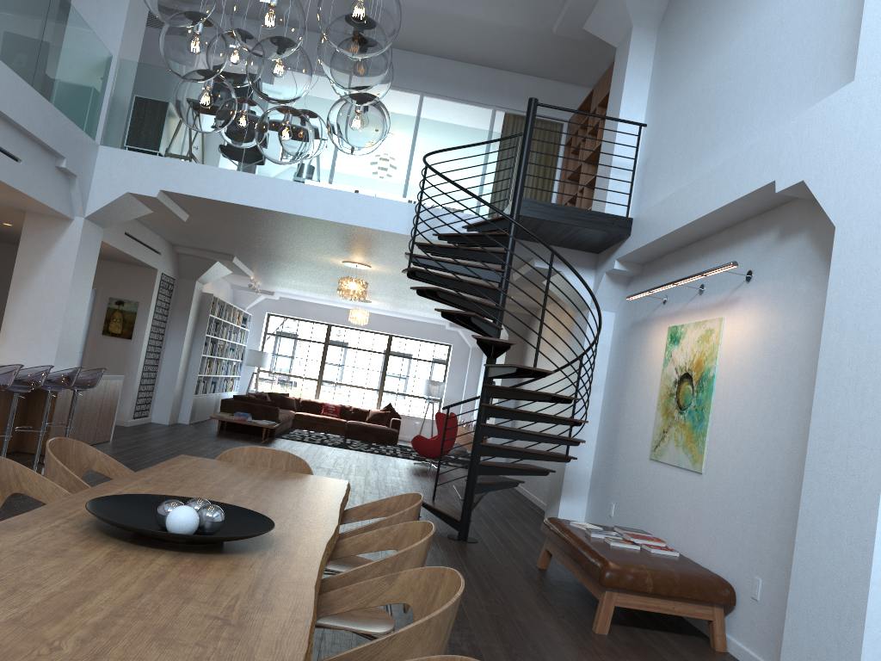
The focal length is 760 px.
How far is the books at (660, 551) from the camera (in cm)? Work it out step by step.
Edge pixels: (641, 547), (679, 553)
Actual size ≈ 28.4 cm
Size in the image = sqrt((679 - 641)^2 + (553 - 547)^2) = 38 px
Depth = focal length * actual size / size in the image = 760 * 28.4 / 38 = 568.0 cm
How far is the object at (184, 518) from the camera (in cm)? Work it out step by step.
Edge pixels: (165, 520), (199, 520)
Actual size ≈ 10.5 cm
Size in the image = 199 - 165 = 34 px
Depth = focal length * actual size / size in the image = 760 * 10.5 / 34 = 234.7 cm
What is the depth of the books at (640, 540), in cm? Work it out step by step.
Edge pixels: (621, 536), (666, 543)
Actual size ≈ 35.0 cm
Size in the image = sqrt((666 - 621)^2 + (543 - 536)^2) = 46 px
Depth = focal length * actual size / size in the image = 760 * 35.0 / 46 = 578.3 cm
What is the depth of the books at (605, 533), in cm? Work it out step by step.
Edge pixels: (585, 533), (621, 536)
Actual size ≈ 27.9 cm
Size in the image = sqrt((621 - 585)^2 + (536 - 533)^2) = 36 px
Depth = focal length * actual size / size in the image = 760 * 27.9 / 36 = 589.0 cm
